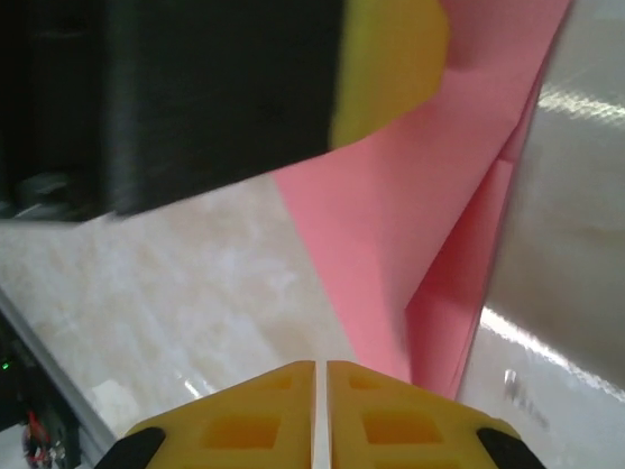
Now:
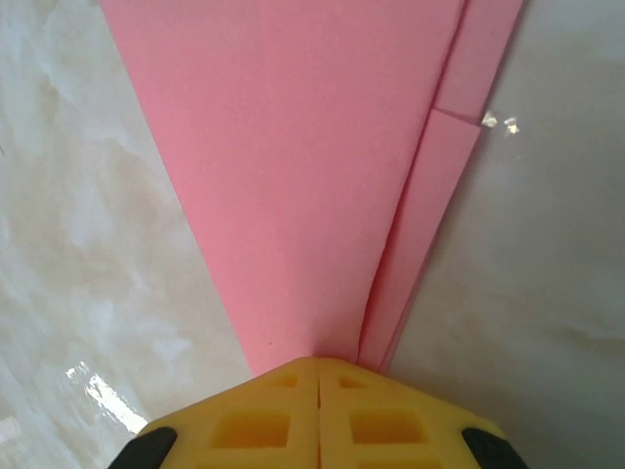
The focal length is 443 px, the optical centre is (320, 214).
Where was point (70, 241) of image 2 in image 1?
[202, 207]
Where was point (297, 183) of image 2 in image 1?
[374, 142]
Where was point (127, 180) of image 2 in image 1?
hidden
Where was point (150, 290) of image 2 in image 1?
[265, 237]
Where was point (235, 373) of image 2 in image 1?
[330, 294]
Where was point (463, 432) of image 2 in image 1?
on the gripper
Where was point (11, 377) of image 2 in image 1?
[156, 321]
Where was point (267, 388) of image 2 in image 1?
on the gripper
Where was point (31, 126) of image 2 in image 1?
hidden
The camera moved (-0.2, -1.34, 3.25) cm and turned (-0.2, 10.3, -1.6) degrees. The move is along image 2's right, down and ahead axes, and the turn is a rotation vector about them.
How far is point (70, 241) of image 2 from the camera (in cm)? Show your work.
Same point in image 1: (202, 207)
Lens distortion: small
With the camera's turn undone = (202, 207) rotated by (0.2, -10.3, 1.6) degrees = (112, 200)
Shift in x = 112 - 70 = 42 px
Pixels from centre = 112 - 320 = -208 px
Depth = (focal length · move right - pixels from centre · move ahead) / shift = (443 · (-0.2) - (-208) · 3.25) / 42 = (-88.6 - (-676)) / 42 = 587.4 / 42 = 14.0 cm
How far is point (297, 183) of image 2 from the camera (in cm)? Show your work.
Same point in image 1: (374, 142)
Lens distortion: small
With the camera's turn undone = (374, 142) rotated by (0.2, -10.3, 1.6) degrees = (296, 141)
Shift in y = 141 - 183 = -42 px
Pixels from centre = 141 - 214 = -73 px
Depth = (focal length · move down - pixels from centre · move ahead) / shift = (443 · (-1.34) - (-73) · 3.25) / (-42) = (-593.62 - (-237.25)) / (-42) = -356.37 / (-42) = 8.5 cm
